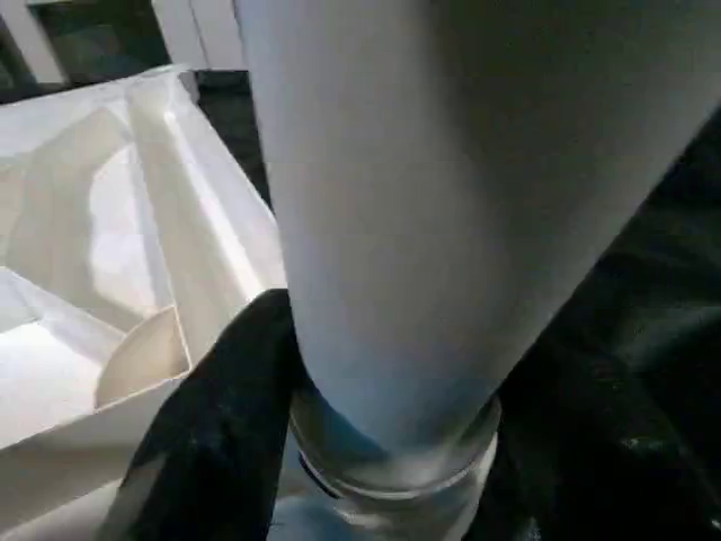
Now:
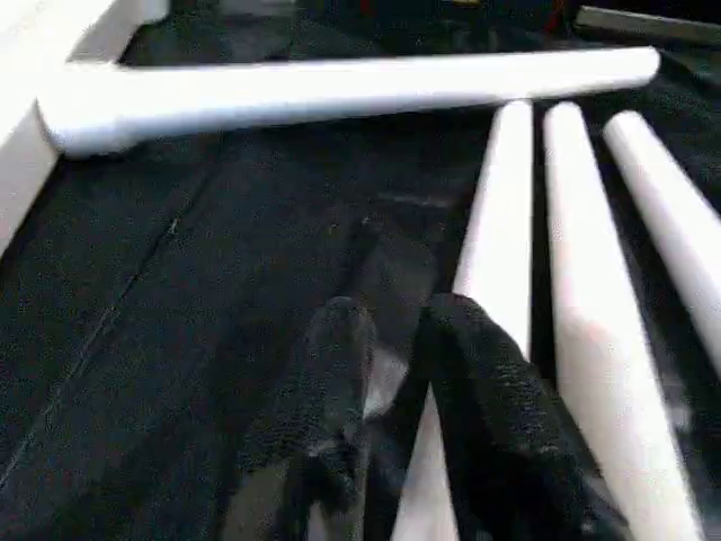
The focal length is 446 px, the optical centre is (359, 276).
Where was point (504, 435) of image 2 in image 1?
on the gripper
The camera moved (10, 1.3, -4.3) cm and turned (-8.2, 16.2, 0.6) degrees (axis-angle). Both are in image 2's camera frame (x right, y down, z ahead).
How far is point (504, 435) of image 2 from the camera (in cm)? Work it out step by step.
Match in image 1: it moves with the camera, so can't triangulate
Depth ≈ 7.2 cm
